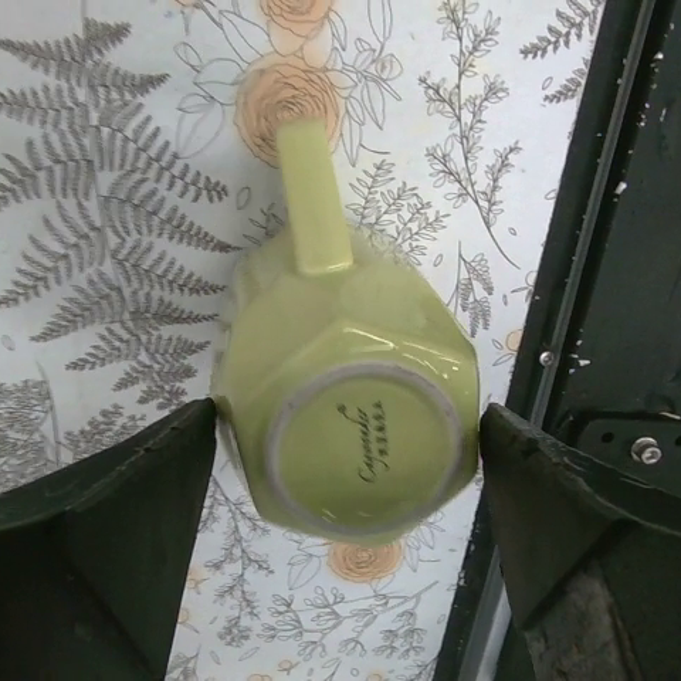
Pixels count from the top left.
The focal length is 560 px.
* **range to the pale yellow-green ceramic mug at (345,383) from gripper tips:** 1.1in
